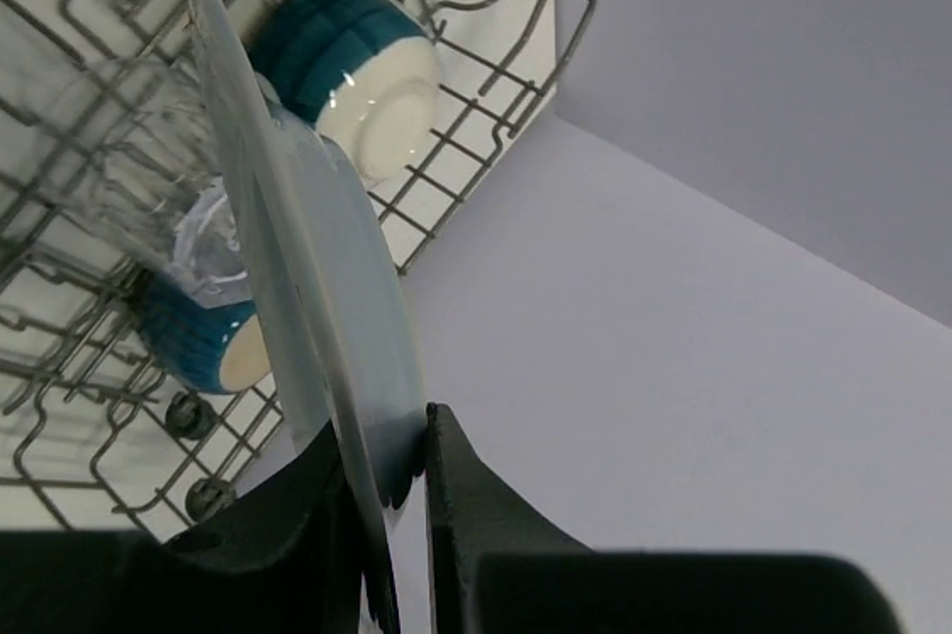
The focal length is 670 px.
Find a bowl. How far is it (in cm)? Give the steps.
Pixel: (352, 65)
Opposite edges: (285, 3), (427, 136)
Span in the image = √((427 − 285)² + (136 − 3)²) = 195 px
True span ≈ 9.9 cm
Distance = focal length × true span / span in the image = 670 × 9.9 / 195 = 34.0 cm
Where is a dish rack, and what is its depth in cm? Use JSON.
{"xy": [31, 412], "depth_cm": 36.7}
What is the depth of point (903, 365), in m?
0.559
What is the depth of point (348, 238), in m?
0.140
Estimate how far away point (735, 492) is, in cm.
55.8
